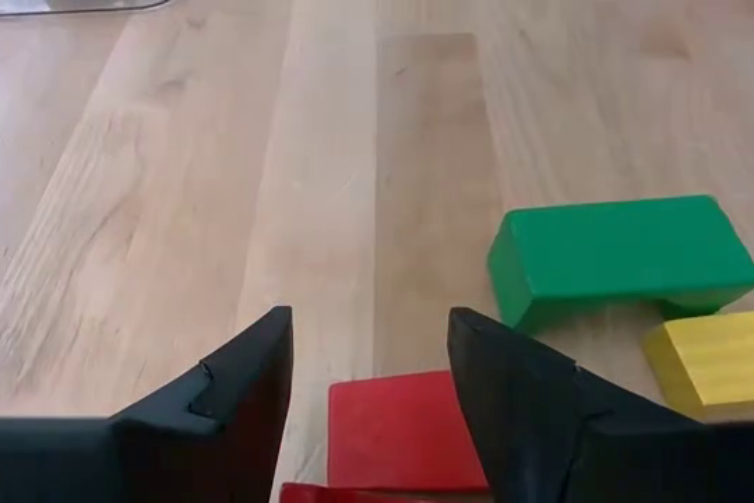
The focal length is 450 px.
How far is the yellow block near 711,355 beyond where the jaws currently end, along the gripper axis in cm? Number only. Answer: 0.9
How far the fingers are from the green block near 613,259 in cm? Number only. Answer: 7.1
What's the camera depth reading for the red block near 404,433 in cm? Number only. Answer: 12.1
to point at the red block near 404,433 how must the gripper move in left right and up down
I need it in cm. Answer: 1.0 right and 3.1 down
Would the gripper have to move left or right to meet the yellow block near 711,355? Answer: right
